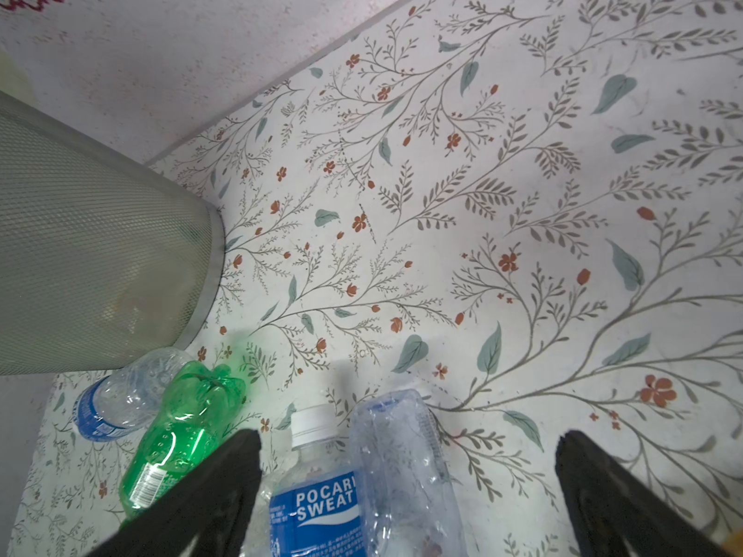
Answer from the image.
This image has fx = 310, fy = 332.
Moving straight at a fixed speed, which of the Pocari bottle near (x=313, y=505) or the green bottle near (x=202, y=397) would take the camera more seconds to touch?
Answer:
the green bottle
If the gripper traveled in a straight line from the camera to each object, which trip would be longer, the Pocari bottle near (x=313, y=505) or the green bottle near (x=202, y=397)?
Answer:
the green bottle
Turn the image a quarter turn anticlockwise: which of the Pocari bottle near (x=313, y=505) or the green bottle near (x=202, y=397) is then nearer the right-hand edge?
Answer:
the Pocari bottle
